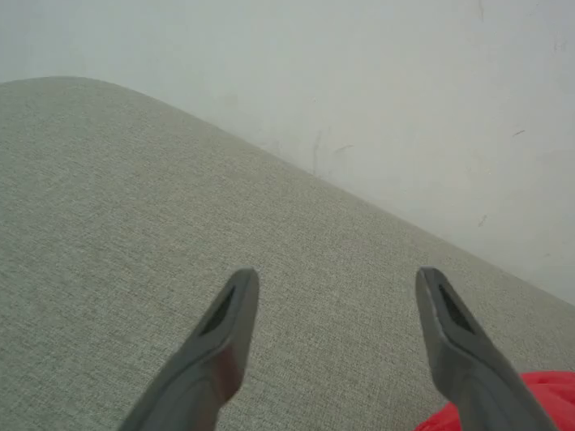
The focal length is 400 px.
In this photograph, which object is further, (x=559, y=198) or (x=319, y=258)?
(x=559, y=198)

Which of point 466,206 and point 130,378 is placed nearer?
point 130,378

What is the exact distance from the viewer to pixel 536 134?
0.459 metres

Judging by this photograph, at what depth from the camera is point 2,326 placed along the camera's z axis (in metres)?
0.206

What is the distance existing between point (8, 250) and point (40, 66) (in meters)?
0.595

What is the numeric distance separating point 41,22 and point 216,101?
12.12 inches

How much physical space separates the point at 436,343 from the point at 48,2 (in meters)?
0.773

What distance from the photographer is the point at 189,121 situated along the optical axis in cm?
47.8

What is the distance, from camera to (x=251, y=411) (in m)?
0.197

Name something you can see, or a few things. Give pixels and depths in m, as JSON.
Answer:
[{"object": "wall", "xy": [484, 61], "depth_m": 0.449}]

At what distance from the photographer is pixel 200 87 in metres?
0.617

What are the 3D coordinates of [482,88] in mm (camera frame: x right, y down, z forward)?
(237, -157, 463)

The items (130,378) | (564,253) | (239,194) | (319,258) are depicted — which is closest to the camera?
(130,378)

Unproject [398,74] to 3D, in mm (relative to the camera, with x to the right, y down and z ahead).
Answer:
(140, -181, 497)

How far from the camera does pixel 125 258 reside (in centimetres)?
25.7

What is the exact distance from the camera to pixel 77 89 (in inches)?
18.18

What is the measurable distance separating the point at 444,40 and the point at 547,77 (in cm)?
13.0

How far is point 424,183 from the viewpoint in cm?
54.5
